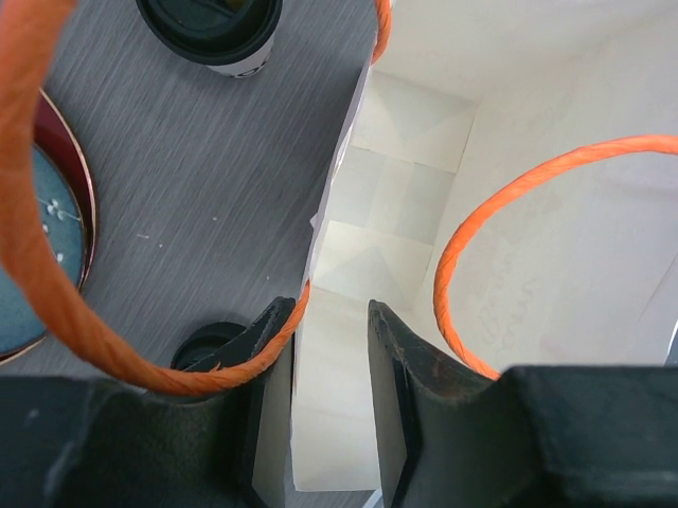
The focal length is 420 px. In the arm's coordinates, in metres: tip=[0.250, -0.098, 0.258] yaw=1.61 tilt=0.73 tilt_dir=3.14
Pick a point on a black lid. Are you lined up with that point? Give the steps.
Black lid: pixel (208, 32)
Going straight down, the gripper lands at: (321, 237)
Offset right in the picture: about -0.068 m
Offset up in the picture: about 0.134 m
Picture right, in the arm's axes = (cos(yaw), sin(yaw)) = (cos(1.61), sin(1.61)) = (-0.039, 0.999)
Picture up, in the arm's axes = (-sin(yaw), cos(yaw)) = (-0.999, -0.039)
Move = offset right * picture right + offset up * picture up = -0.068 * (-0.039, 0.999) + 0.134 * (-0.999, -0.039) = (-0.131, -0.073) m
Target = tip + move = (0.250, -0.098) + (-0.131, -0.073) = (0.119, -0.171) m
Distance to move = sqrt((-0.131)^2 + (-0.073)^2) = 0.150 m
Lined up (within 0.02 m)? 0.150 >= 0.02, so no
